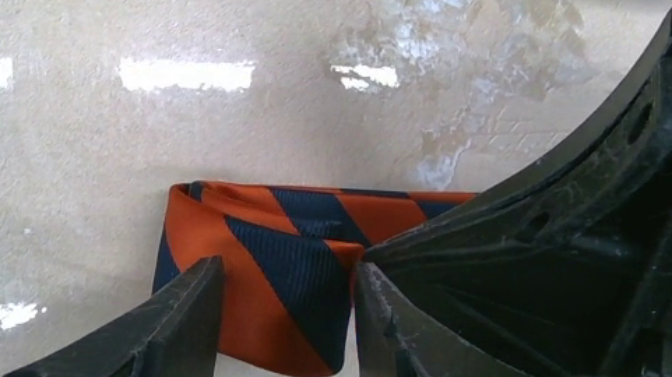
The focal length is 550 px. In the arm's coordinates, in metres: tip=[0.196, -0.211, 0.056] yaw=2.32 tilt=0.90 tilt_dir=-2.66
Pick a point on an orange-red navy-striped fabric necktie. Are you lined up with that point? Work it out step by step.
Orange-red navy-striped fabric necktie: pixel (291, 245)
Spot straight below the gripper: (287, 277)
Error right in the picture ≈ 0.000 m
Error up in the picture ≈ 0.008 m
Picture right, in the arm's axes = (cos(yaw), sin(yaw)) = (cos(2.32), sin(2.32)) = (-0.681, 0.732)
Picture up, in the arm's axes = (-sin(yaw), cos(yaw)) = (-0.732, -0.681)
Move = error right * picture right + error up * picture up = 0.000 * (-0.681, 0.732) + 0.008 * (-0.732, -0.681) = (-0.006, -0.005) m
Goal = tip + move = (0.196, -0.211) + (-0.006, -0.005) = (0.190, -0.216) m
Length of the move = sqrt((-0.006)^2 + (-0.005)^2) = 0.008 m
Lined up (within 0.02 m)? 0.008 < 0.02, so yes
